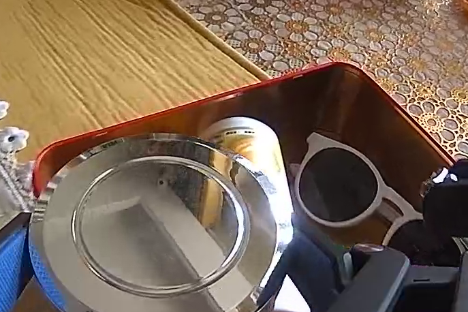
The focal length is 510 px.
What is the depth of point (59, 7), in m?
0.429
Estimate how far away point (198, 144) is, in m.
0.152
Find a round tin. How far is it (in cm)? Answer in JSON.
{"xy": [159, 240], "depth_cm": 12.9}
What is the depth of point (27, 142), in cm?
31.1
